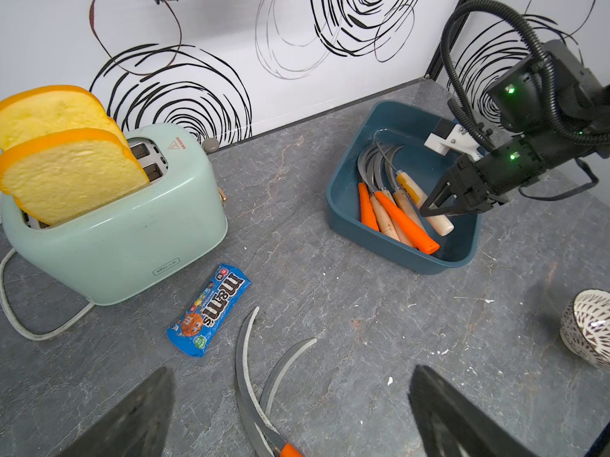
Find the distance between the storage box at (384, 246) and the camera. (Unit: centimeters) Return JSON. Answer: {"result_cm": 42.1}
How far away does the spot at (289, 296) sit from the point where this was shot (centimeters)? Return JSON. Answer: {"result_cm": 40.8}
Can you tell how far the candy pack at (209, 309) is from the camera (centimeters)? Return JSON. Answer: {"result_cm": 36.8}
Depth to the spot at (510, 202), please. (Unit: centimeters) Return JSON. Answer: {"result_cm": 56.5}
Between the storage box at (384, 246) and the candy pack at (209, 309), what's the distance (centimeters)? Return JSON. Answer: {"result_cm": 28.5}
